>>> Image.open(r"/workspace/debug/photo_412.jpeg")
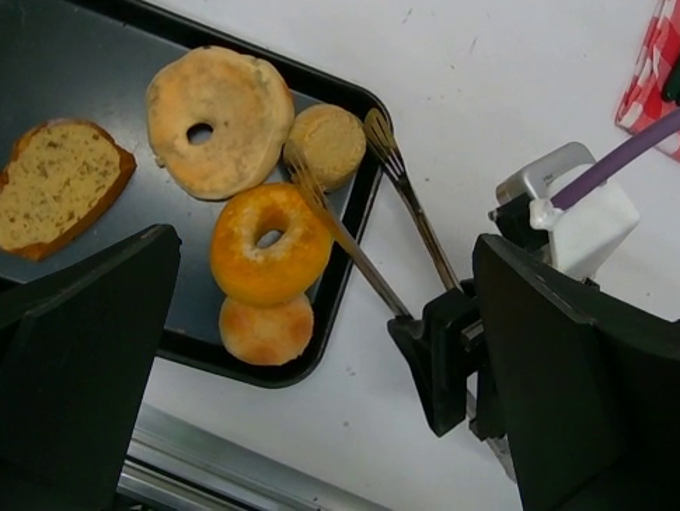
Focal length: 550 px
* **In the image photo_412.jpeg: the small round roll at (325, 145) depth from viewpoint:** 40.6cm
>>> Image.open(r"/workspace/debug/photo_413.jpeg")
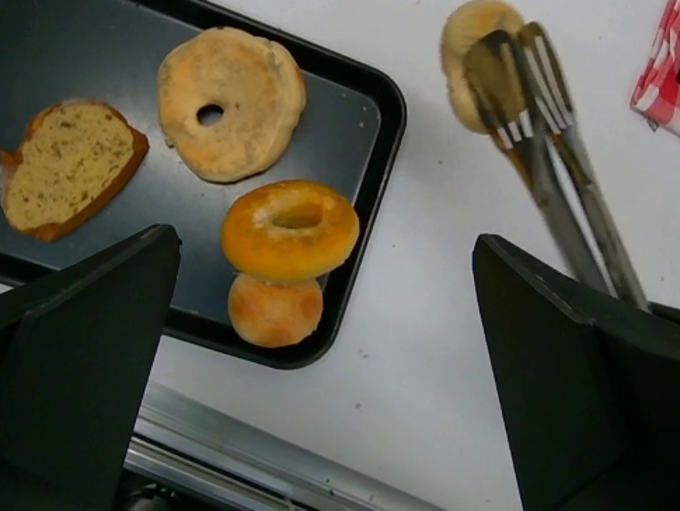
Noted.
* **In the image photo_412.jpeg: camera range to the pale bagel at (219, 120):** 39.2cm
